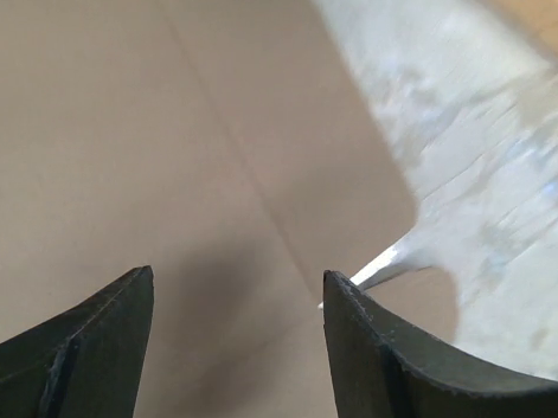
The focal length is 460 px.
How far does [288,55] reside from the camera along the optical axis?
0.663 ft

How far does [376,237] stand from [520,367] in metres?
0.095

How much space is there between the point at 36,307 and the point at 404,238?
0.508 ft

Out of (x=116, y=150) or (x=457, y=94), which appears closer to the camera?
(x=116, y=150)

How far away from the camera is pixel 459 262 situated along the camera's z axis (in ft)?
0.706

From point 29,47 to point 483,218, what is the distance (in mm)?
211

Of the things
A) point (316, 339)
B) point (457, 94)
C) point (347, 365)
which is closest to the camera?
point (347, 365)

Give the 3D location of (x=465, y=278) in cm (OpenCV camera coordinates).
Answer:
(8.6, 3.2, 21.5)

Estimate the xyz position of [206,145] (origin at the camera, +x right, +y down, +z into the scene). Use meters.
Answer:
(-0.030, -0.026, 0.190)

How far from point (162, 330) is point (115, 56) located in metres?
0.112

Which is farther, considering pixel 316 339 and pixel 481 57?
pixel 481 57

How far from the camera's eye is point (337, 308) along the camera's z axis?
124 millimetres

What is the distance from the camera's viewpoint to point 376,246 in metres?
0.206

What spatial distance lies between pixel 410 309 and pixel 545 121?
11.8 centimetres

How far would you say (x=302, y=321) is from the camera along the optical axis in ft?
0.641

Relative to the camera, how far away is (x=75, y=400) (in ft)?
0.275

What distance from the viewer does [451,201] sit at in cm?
21.7

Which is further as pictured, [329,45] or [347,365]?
[329,45]

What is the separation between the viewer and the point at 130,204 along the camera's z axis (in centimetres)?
18.1

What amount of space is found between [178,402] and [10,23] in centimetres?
16.3

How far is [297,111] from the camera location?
0.201 metres

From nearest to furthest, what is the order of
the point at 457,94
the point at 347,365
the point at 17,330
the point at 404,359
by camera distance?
the point at 404,359 < the point at 347,365 < the point at 17,330 < the point at 457,94

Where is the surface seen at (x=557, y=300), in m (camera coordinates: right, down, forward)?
(0.135, 0.044, 0.227)
